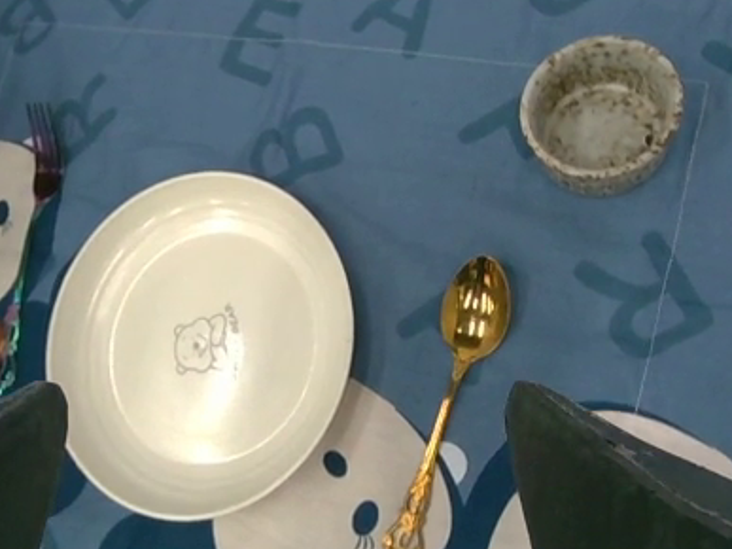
What width must the gripper clear to close on the speckled cup? Round it. Say it as you would aloud.
Seven centimetres.
Order the plate and the gold spoon by distance to the camera: which is closest?
The gold spoon.
What depth does the camera see the speckled cup at? Round it. Say it as you would aloud.
Thirty-eight centimetres.
